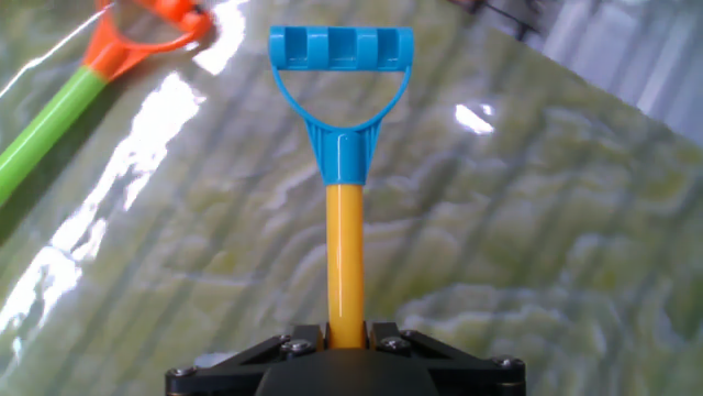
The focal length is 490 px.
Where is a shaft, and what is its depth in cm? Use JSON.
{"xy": [345, 253], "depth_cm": 15.8}
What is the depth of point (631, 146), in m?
0.366
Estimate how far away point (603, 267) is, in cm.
35.6
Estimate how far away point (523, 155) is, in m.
0.365
